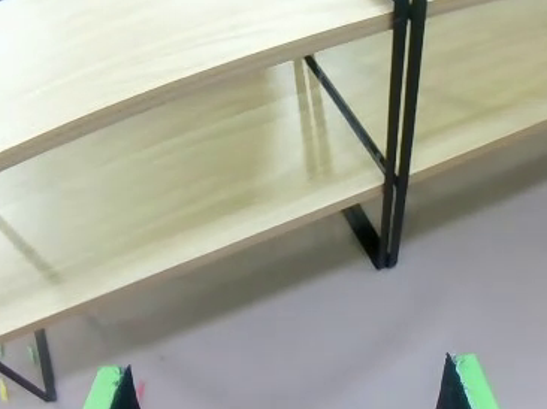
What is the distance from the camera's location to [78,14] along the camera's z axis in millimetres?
372

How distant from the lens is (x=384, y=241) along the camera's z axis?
21.52 inches

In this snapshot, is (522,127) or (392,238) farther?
(392,238)

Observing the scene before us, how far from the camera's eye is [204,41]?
329 mm

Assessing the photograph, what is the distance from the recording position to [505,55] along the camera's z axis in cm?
54.7

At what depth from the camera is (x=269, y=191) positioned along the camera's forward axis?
18.95 inches

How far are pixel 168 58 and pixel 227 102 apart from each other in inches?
9.32

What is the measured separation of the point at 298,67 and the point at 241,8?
0.24m

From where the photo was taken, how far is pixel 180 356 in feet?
1.86

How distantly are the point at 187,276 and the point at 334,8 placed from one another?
38.3 cm

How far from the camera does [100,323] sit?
601 mm

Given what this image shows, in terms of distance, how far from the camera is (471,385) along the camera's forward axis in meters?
0.12

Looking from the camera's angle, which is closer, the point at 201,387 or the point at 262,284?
the point at 201,387

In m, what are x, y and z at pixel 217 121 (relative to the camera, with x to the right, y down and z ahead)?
(-0.056, -0.084, 0.542)

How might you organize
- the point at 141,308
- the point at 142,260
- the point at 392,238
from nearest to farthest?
the point at 142,260, the point at 392,238, the point at 141,308

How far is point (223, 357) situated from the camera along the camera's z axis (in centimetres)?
56.3

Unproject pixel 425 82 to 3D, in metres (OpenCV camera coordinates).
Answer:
(0.156, -0.126, 0.535)

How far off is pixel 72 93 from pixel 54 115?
0.02m

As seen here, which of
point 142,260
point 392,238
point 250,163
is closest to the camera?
point 142,260

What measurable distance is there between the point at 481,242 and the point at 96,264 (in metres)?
0.42

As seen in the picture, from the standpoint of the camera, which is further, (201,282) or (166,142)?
(201,282)

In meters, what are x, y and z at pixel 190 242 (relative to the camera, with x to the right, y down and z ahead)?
(-0.071, 0.032, 0.460)

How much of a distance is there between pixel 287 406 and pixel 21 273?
29.2cm
